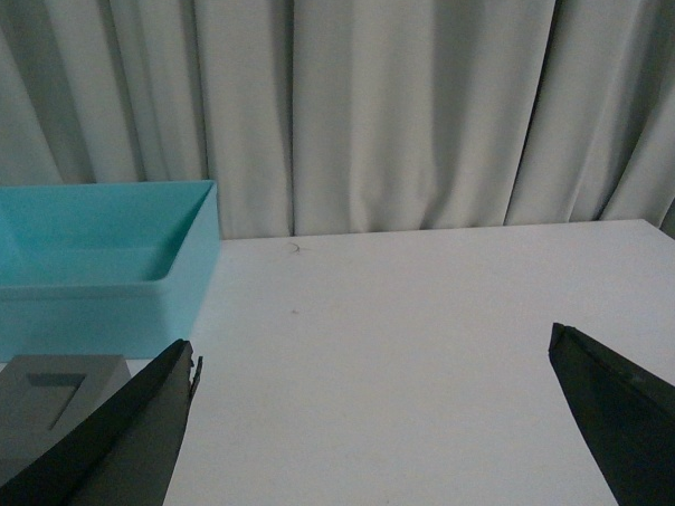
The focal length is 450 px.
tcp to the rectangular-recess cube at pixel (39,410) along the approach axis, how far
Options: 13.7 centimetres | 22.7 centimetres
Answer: 13.7 centimetres
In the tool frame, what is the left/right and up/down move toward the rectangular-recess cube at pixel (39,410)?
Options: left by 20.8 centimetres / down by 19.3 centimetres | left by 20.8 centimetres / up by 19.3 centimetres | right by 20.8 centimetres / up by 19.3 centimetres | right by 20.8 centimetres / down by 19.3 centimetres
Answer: left by 20.8 centimetres / down by 19.3 centimetres
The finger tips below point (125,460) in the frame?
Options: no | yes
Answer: no
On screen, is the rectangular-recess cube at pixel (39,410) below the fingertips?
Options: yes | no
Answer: yes
